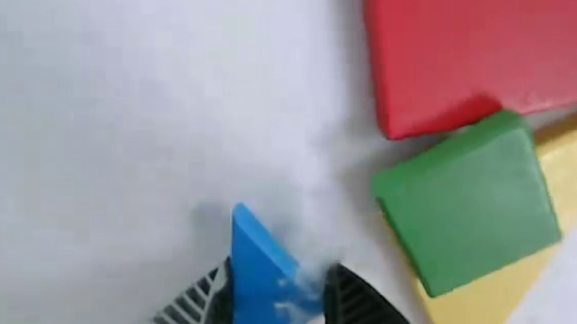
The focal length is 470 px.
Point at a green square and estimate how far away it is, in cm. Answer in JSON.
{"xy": [468, 201], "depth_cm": 10.8}
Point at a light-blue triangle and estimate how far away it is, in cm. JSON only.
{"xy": [256, 294], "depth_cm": 11.6}
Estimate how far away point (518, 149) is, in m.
0.102
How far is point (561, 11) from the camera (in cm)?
9.8
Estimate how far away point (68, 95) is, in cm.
10.9
